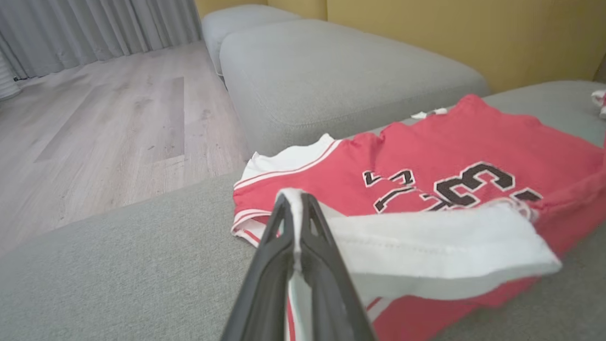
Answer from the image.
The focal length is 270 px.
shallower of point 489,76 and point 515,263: point 515,263
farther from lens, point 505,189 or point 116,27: point 116,27
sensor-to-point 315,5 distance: 1.51 meters
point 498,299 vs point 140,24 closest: point 498,299
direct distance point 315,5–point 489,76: 1.14 meters
